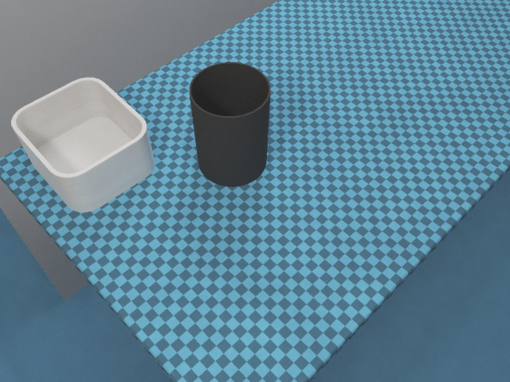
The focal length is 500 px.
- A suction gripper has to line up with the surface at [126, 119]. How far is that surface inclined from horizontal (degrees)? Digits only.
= 90
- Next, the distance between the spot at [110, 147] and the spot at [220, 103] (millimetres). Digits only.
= 188
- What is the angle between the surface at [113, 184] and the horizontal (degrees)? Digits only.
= 90
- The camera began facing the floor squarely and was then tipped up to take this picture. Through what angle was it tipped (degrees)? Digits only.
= 36
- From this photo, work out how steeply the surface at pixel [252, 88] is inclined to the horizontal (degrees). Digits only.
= 90
